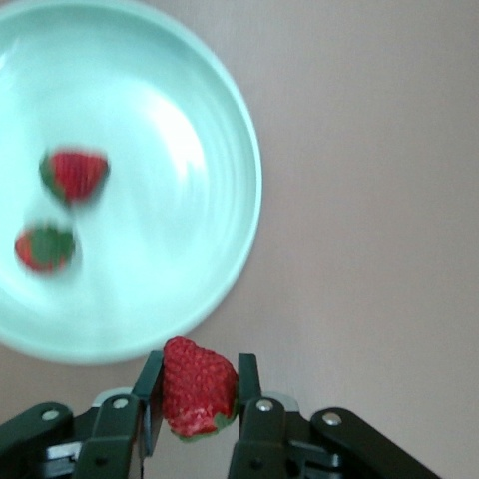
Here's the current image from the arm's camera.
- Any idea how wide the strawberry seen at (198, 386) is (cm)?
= 2.6
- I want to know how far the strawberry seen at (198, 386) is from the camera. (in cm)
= 12.9
